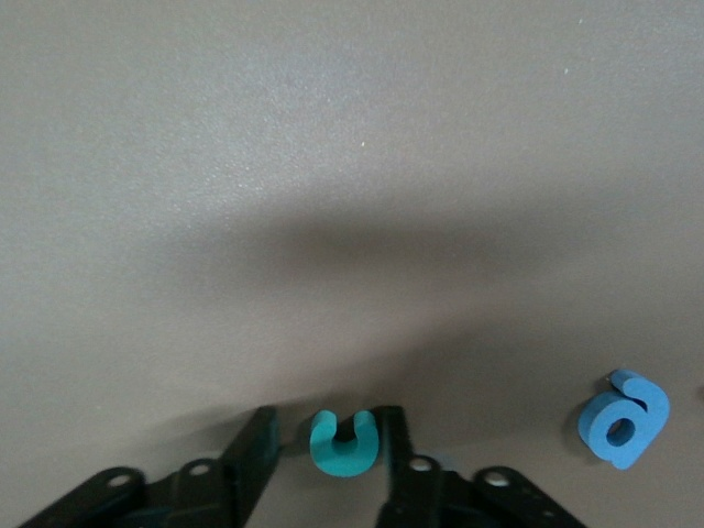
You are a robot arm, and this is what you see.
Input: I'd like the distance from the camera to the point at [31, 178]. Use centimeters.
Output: 13.7 centimeters.
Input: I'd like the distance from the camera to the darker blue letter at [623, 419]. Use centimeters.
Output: 15.6 centimeters.
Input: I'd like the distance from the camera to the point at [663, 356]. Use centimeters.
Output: 15.6 centimeters.
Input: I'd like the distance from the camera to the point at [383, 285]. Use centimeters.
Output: 14.7 centimeters.
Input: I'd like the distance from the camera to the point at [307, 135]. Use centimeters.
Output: 13.8 centimeters.
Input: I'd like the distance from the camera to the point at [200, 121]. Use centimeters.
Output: 13.6 centimeters.
